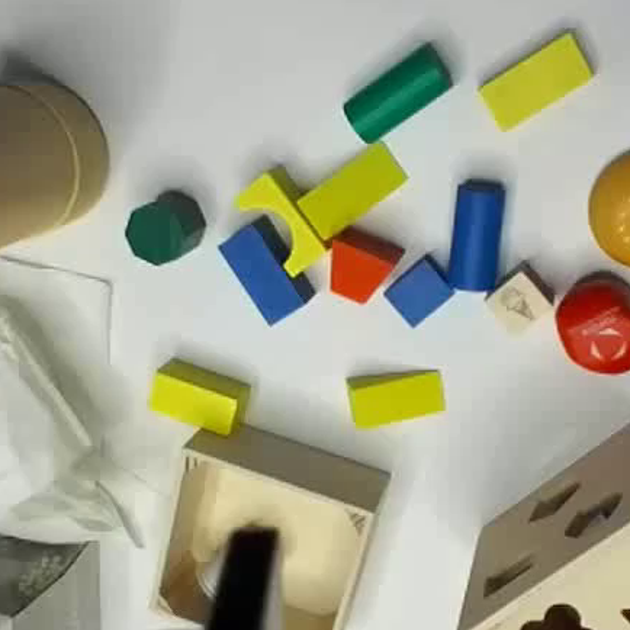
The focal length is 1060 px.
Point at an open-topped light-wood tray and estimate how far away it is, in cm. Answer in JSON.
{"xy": [298, 465], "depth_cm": 70.7}
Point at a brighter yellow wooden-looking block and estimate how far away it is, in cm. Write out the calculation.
Pixel: (537, 80)
Edges: (488, 111), (584, 51)
Span in the image = √((584 − 488)² + (111 − 51)²) = 113 px
Physical span ≈ 6.1 cm
Distance = focal length × physical span ÷ span in the image = 1060 × 6.1 ÷ 113 = 57.2 cm
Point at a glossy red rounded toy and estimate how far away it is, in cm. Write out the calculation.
Pixel: (603, 325)
Edges: (587, 276), (615, 373)
Span in the image = √((615 − 587)² + (373 − 276)²) = 101 px
Physical span ≈ 6.1 cm
Distance = focal length × physical span ÷ span in the image = 1060 × 6.1 ÷ 101 = 64.0 cm
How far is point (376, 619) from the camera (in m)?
0.772
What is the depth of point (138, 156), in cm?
67.6
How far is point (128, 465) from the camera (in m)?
0.759
